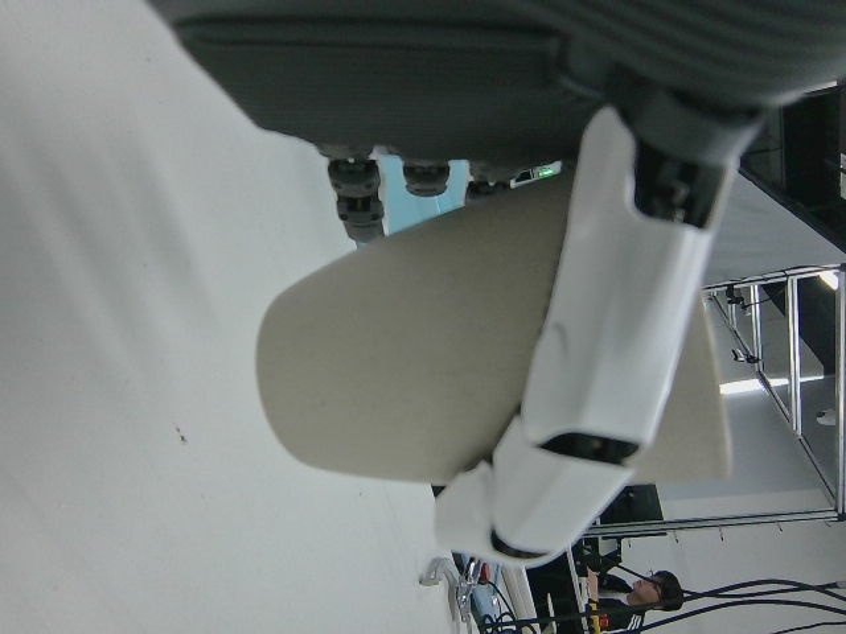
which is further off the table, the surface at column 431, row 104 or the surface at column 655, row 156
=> It's the surface at column 655, row 156.
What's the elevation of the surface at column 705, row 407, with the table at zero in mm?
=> It's 232 millimetres up.
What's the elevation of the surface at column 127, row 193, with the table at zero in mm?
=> It's 0 millimetres up.
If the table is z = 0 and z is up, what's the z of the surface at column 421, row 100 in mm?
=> Its height is 193 millimetres.
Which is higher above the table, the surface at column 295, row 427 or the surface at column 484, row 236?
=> The surface at column 484, row 236 is higher.
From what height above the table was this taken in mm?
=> The camera is at 215 millimetres.
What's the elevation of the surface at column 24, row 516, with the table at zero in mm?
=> It's 0 millimetres up.
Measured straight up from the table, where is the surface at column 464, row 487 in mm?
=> Its height is 182 millimetres.
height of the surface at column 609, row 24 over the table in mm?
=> It's 222 millimetres up.
